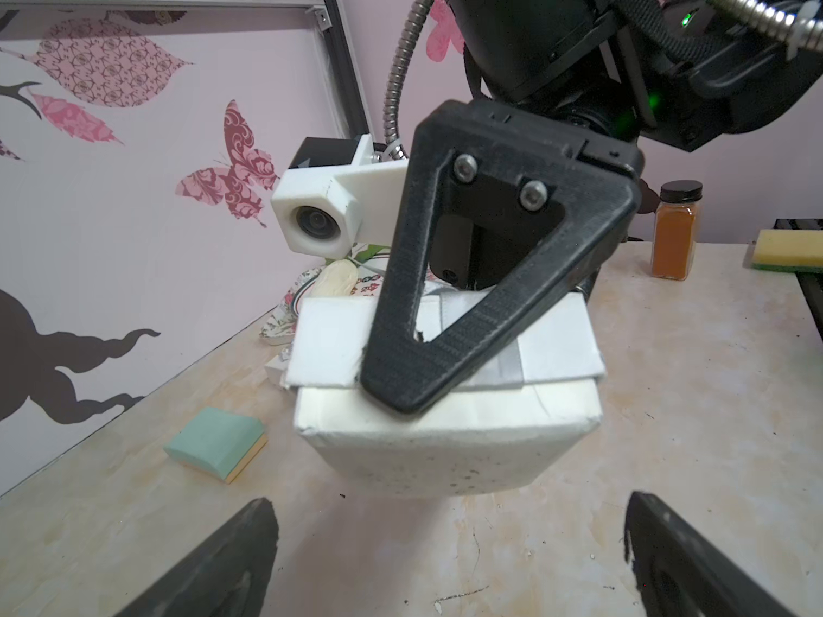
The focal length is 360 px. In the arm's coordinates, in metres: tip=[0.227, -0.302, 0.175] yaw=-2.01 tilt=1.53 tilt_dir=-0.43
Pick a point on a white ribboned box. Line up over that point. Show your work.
White ribboned box: at (481, 444)
Spot straight below the gripper: (448, 516)
Error right in the image ≈ 0.012 m
Error up in the image ≈ -0.001 m
Image right, in the arm's axes = (cos(yaw), sin(yaw)) = (cos(-2.01), sin(-2.01)) = (-0.425, -0.905)
Image up, in the arm's axes = (-sin(yaw), cos(yaw)) = (0.905, -0.425)
Move = error right × image right + error up × image up = 0.012 × (-0.425, -0.905) + (-0.001) × (0.905, -0.425) = (-0.006, -0.010) m
Goal = tip + move = (0.227, -0.302) + (-0.006, -0.010) = (0.221, -0.312) m
Length of the move = √((-0.006)² + (-0.010)²) = 0.012 m
Already lined up (within 0.02 m)? 0.012 < 0.02, so yes
